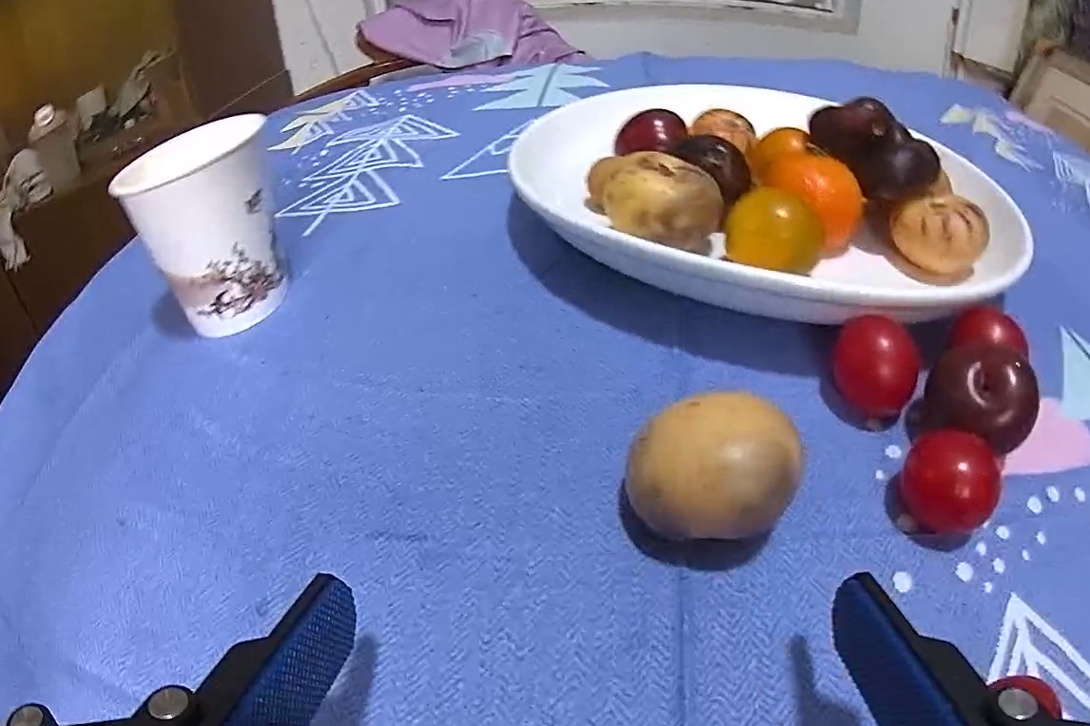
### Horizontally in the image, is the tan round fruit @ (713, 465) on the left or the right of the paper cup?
right

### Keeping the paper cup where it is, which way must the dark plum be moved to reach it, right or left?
left

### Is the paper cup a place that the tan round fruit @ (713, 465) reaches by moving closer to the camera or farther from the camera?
farther

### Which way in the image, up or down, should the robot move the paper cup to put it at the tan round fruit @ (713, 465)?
down

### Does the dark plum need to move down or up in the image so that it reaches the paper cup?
up

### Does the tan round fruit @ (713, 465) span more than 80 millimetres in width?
no

